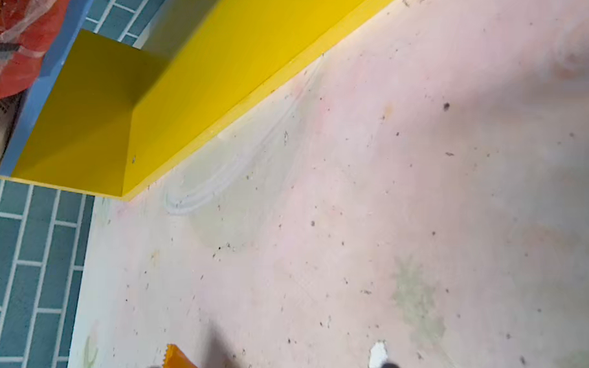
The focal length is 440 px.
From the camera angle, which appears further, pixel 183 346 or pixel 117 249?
pixel 117 249

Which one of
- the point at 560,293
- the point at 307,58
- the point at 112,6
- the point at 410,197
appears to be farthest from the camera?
the point at 112,6

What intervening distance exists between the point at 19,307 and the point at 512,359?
0.69 m

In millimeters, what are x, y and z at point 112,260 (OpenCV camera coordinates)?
(-227, 87, 540)

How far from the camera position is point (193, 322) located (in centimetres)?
34.5

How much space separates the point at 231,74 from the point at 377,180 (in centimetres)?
17.1

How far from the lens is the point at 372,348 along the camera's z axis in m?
0.21

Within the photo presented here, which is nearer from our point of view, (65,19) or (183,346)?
(65,19)

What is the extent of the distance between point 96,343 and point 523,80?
0.53 meters

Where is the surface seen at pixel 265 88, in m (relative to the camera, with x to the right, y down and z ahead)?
(-0.021, -0.064, 0.308)

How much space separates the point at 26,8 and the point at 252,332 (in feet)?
0.70

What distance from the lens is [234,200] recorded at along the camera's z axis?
1.064ft

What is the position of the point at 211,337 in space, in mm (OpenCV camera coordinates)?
(-60, 100, 319)

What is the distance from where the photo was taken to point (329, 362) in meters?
0.23

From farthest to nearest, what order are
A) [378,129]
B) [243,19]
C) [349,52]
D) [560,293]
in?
[243,19]
[349,52]
[378,129]
[560,293]

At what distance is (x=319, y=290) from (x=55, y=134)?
38.6cm

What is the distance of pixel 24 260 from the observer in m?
0.66

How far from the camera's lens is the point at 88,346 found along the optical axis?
1.817 ft

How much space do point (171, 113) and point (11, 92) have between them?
183 mm

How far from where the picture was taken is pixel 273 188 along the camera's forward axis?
289 millimetres

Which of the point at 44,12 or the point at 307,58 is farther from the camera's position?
the point at 307,58

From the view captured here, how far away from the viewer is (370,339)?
0.21 meters

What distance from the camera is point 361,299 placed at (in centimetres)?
21.7
